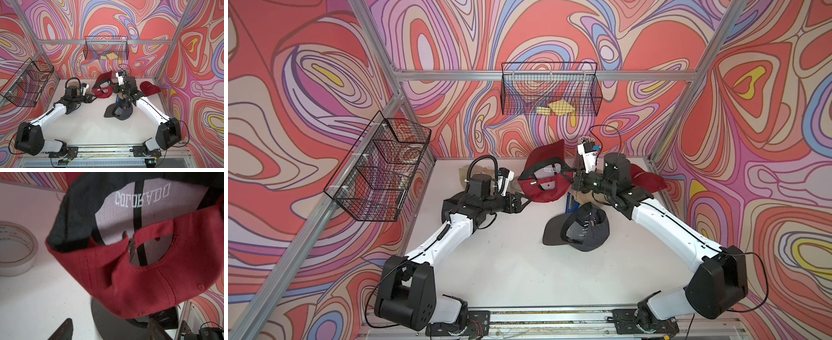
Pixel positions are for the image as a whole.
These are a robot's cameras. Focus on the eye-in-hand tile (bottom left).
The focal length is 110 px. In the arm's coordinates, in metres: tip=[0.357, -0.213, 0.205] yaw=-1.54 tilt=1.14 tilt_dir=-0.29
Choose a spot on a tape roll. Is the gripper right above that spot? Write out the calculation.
Tape roll: at (2, 248)
Spot straight below the gripper: (57, 331)
Gap right in the picture ≈ -0.152 m
Gap up in the picture ≈ 0.144 m
Picture right, in the arm's axes = (cos(yaw), sin(yaw)) = (cos(-1.54), sin(-1.54)) = (0.031, -1.000)
Picture up, in the arm's axes = (-sin(yaw), cos(yaw)) = (1.000, 0.031)
Move = gap right · picture right + gap up · picture up = -0.152 · (0.031, -1.000) + 0.144 · (1.000, 0.031) = (0.139, 0.156) m
New position = tip + move = (0.357, -0.213) + (0.139, 0.156) = (0.496, -0.057) m
Distance to move = √(0.139² + 0.156²) = 0.209 m
Lined up (within 0.02 m)? 0.209 ≥ 0.02, so no
